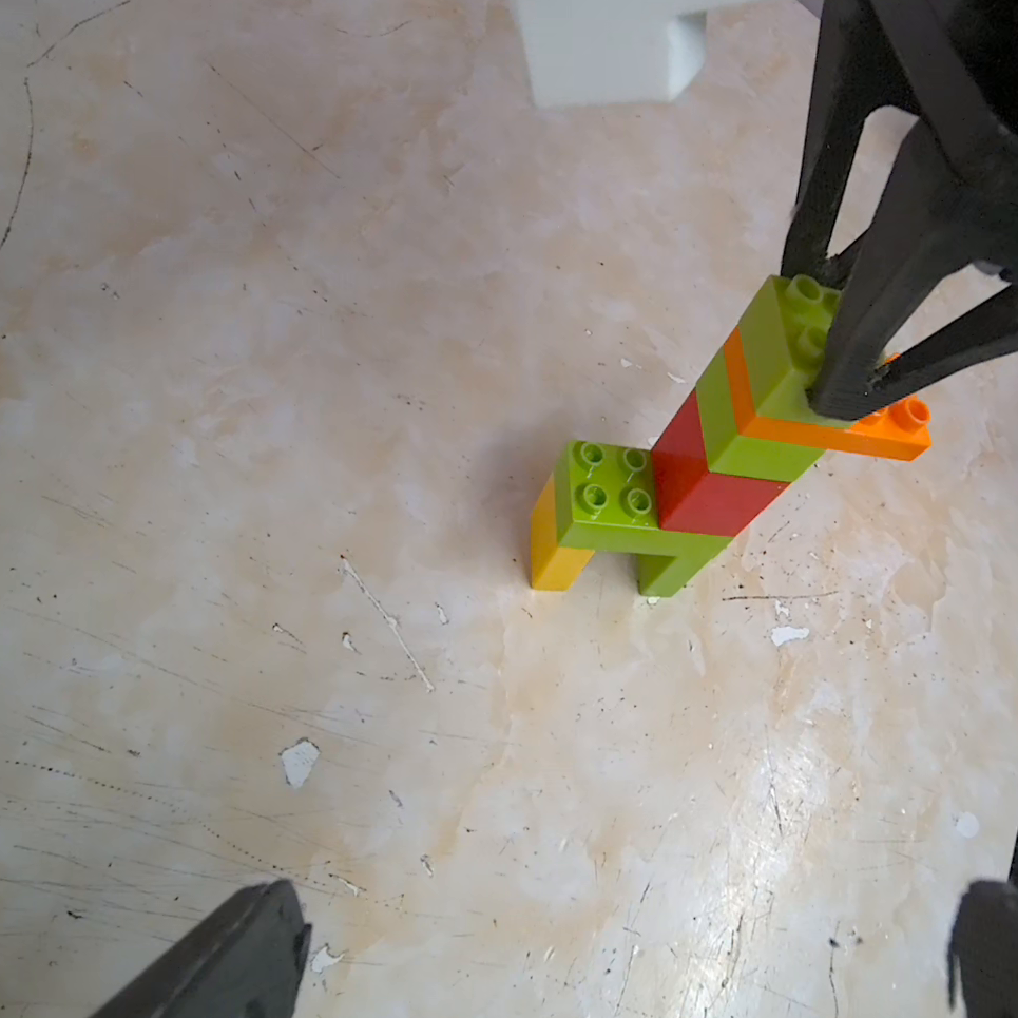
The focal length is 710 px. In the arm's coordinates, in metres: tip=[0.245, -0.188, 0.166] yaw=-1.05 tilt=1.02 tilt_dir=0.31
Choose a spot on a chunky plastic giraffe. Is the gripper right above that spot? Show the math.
Chunky plastic giraffe: at (699, 474)
Where the gripper would land: (455, 944)
Error right in the image: about 0.051 m
Error up in the image: about 0.121 m
Image right, in the arm's axes = (cos(yaw), sin(yaw)) = (cos(-1.05), sin(-1.05)) = (0.498, -0.867)
Image up, in the arm's axes = (-sin(yaw), cos(yaw)) = (0.867, 0.498)
Move = error right * image right + error up * image up = 0.051 * (0.498, -0.867) + 0.121 * (0.867, 0.498) = (0.130, 0.016) m
New position = tip + move = (0.245, -0.188) + (0.130, 0.016) = (0.375, -0.172) m
Length of the move = sqrt(0.130^2 + 0.016^2) = 0.131 m
Lined up (within 0.02 m)? 0.131 >= 0.02, so no
